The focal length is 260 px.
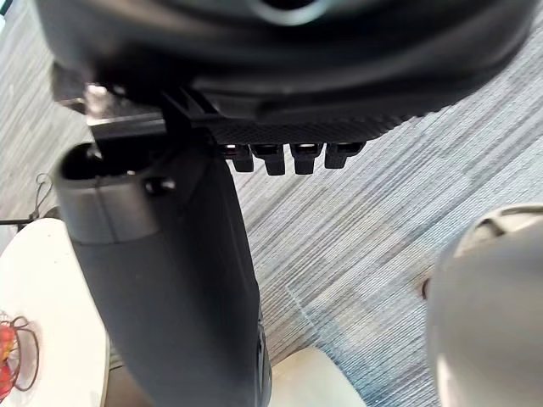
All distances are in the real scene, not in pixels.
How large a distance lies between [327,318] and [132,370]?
606 mm

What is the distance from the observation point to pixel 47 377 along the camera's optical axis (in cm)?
48.2

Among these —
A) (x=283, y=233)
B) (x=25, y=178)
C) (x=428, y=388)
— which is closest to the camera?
(x=428, y=388)

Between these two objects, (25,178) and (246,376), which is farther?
(25,178)

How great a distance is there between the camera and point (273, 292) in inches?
26.34

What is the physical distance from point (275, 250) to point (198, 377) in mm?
631

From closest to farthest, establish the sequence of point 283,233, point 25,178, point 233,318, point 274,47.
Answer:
point 274,47 < point 233,318 < point 283,233 < point 25,178

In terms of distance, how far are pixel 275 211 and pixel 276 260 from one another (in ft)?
0.442

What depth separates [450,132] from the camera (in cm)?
56.5

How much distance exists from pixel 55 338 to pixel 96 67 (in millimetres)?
673

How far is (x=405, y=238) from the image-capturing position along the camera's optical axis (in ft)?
1.861

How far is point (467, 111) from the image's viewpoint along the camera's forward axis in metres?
0.558

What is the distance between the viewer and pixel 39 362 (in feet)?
1.656

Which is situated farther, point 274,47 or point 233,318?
point 233,318

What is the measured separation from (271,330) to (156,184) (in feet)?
2.249

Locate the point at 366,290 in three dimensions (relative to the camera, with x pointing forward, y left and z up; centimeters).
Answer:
(58.2, -20.3, -18.9)

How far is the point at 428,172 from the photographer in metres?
0.571

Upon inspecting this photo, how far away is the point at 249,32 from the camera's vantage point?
1.62 inches

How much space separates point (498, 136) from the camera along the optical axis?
527 mm

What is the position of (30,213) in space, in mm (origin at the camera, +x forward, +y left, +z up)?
(1153, 1130, -28)

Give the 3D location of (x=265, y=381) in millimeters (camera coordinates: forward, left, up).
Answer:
(91, 5, -62)

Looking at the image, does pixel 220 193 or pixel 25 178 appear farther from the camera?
pixel 25 178
